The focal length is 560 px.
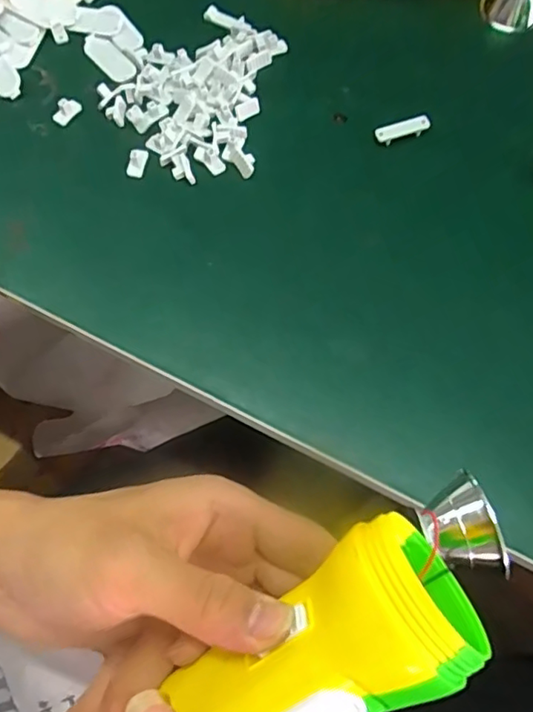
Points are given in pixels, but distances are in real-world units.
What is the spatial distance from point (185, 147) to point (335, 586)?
29.7cm

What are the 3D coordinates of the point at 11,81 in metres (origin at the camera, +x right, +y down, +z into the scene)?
(-0.176, -0.189, 0.388)

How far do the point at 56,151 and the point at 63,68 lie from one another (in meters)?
0.074

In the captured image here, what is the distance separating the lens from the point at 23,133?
1.248 feet

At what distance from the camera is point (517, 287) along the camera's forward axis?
0.343 meters

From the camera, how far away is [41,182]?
36.8cm

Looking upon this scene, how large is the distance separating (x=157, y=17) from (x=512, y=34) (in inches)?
10.64

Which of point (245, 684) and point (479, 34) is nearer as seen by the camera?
point (245, 684)

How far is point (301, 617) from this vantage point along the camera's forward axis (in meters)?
0.173

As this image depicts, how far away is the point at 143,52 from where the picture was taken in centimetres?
40.4

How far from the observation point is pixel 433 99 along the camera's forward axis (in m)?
0.388

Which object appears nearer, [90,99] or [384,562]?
[384,562]

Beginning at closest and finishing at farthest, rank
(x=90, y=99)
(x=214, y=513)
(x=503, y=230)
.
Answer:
(x=214, y=513) → (x=503, y=230) → (x=90, y=99)

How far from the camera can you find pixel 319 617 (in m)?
0.171

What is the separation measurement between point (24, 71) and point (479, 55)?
0.329 metres

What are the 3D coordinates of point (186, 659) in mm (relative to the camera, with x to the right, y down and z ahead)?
(-28, 105, 196)

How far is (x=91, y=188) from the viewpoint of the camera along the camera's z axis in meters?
0.367

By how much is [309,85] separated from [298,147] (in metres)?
0.056

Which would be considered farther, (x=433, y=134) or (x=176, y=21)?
(x=176, y=21)

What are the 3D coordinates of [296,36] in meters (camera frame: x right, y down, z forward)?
(0.022, -0.236, 0.416)

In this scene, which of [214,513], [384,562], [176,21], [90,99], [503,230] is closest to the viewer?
[384,562]

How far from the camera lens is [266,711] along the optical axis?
6.52 inches

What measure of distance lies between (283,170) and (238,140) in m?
0.035
